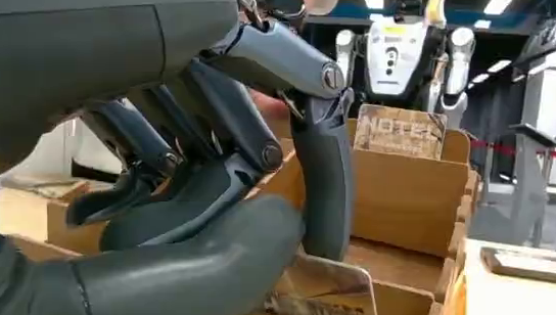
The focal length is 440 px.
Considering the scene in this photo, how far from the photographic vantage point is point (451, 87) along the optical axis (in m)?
1.86

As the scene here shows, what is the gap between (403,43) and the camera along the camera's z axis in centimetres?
194.0

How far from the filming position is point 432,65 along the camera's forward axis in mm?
1942

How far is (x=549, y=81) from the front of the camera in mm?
5262

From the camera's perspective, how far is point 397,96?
77.23 inches
